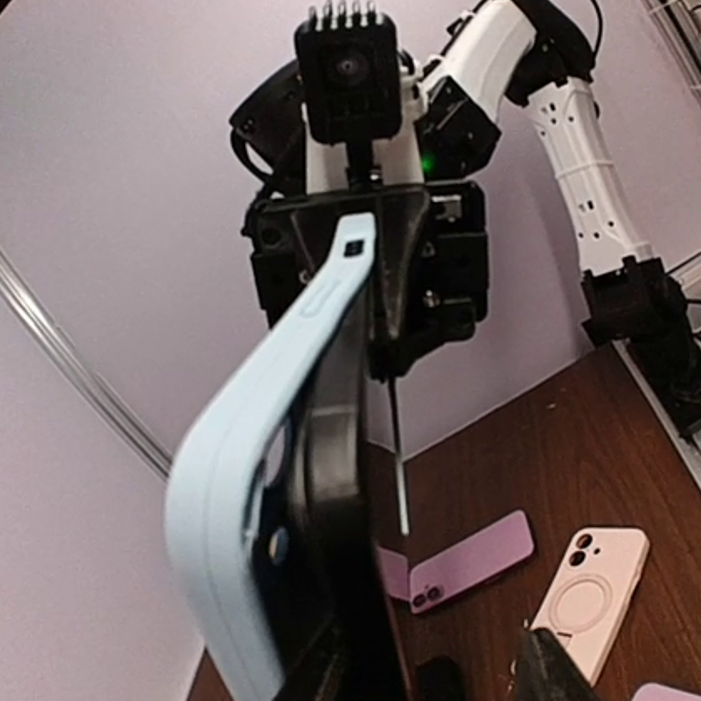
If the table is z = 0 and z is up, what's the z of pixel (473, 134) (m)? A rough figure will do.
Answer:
~0.34 meters
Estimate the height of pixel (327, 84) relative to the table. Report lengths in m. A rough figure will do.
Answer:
~0.40 meters
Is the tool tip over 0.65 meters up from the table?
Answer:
Nope
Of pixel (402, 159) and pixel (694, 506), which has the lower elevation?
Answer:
Pixel (694, 506)
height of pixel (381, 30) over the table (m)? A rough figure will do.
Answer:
~0.40 meters
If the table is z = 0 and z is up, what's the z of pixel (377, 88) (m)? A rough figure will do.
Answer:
~0.39 meters
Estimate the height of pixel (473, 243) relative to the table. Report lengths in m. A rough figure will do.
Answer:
~0.31 meters
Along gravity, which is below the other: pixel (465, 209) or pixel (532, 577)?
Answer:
Pixel (532, 577)
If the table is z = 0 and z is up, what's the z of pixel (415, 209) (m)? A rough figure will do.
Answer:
~0.34 meters
